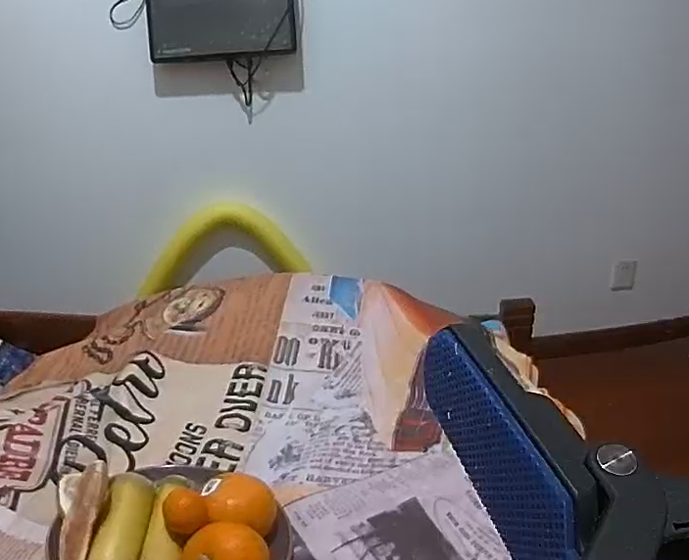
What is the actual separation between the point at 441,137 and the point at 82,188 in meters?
1.046

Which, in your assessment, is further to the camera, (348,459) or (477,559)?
(348,459)

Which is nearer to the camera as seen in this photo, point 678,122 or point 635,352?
point 678,122

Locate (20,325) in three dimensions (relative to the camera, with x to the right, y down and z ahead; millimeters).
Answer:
(-648, 113, 1112)

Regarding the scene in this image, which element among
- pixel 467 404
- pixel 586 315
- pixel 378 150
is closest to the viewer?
pixel 467 404

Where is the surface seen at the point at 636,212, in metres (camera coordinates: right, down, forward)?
(0.948, -0.161, 1.778)

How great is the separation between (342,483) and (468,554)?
0.143m

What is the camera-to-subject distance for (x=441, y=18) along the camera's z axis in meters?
1.535

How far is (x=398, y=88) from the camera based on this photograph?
1.596m

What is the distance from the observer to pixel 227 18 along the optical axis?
1427 mm

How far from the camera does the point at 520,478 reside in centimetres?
9.7

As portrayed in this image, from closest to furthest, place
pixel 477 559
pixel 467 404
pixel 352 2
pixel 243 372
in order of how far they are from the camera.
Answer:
pixel 467 404
pixel 477 559
pixel 243 372
pixel 352 2

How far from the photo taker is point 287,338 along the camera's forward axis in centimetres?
81.7

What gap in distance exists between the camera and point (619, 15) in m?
1.558

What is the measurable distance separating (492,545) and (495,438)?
44.1cm

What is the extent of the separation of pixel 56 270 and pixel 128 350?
42.11 inches

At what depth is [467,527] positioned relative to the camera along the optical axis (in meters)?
0.504

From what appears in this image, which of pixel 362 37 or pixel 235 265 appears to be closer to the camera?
pixel 362 37

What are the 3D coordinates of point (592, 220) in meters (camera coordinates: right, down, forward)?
(0.781, -0.145, 1.776)

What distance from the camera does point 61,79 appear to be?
1.524 metres

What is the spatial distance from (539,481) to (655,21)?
1.914m

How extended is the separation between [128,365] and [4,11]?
1.344 metres

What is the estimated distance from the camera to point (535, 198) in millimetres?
1734
